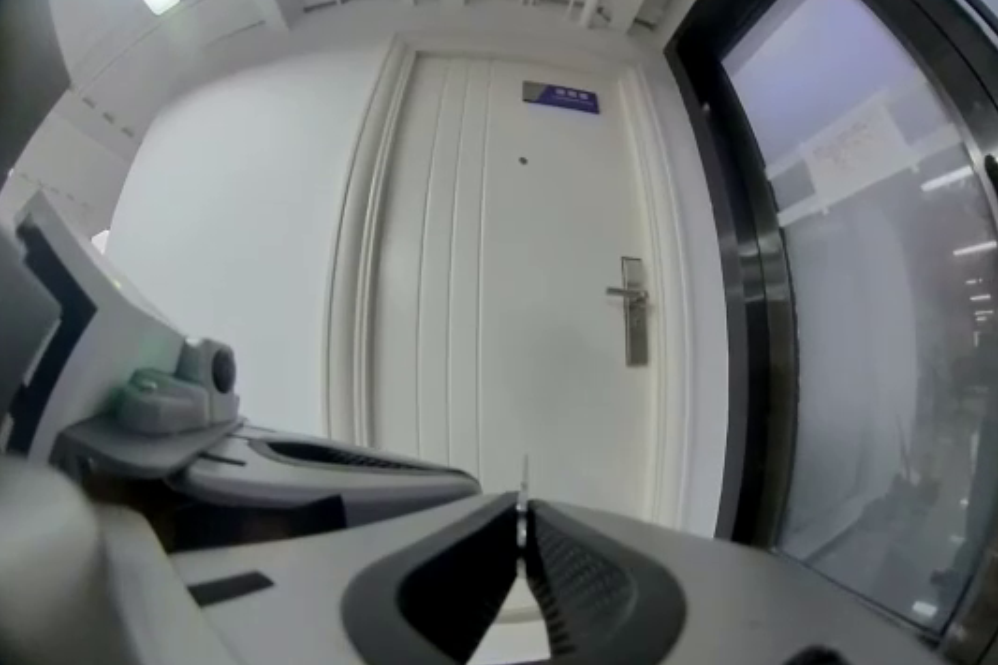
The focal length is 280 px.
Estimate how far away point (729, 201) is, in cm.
80.3
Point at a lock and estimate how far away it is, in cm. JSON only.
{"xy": [633, 311], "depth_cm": 81.1}
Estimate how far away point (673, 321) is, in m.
0.796
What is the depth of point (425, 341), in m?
0.718
